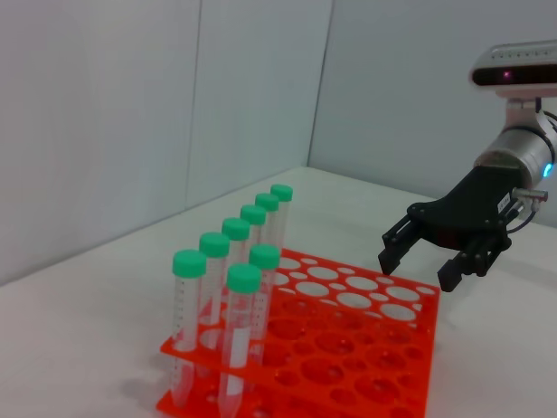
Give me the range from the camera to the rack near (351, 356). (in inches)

Estimated at 15.5 in.

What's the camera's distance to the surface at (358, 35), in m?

About 0.962 m.

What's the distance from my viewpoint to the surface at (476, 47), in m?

Approximately 0.889 m.

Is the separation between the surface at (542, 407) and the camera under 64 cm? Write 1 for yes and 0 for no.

1

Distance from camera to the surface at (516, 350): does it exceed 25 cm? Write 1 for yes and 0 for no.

1

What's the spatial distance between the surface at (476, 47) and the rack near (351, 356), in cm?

66.7 cm or so.

